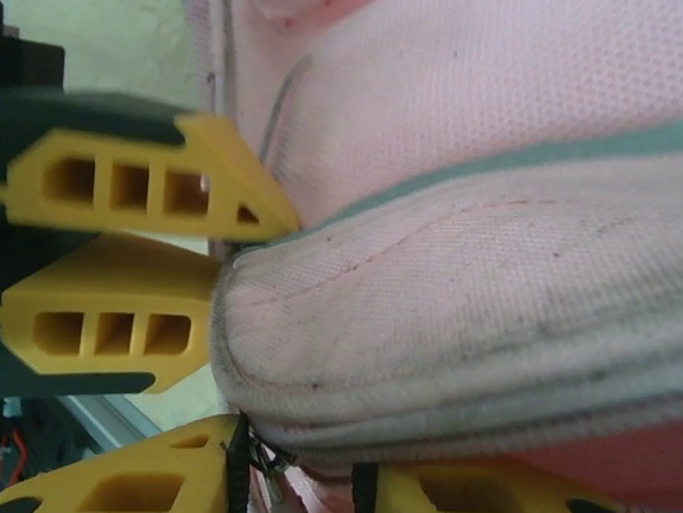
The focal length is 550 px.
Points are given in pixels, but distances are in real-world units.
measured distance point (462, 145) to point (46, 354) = 10.0 centimetres
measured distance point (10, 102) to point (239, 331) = 6.2 centimetres
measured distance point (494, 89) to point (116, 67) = 34.2 centimetres
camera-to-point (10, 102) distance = 9.9 centimetres
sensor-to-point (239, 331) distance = 9.6 centimetres
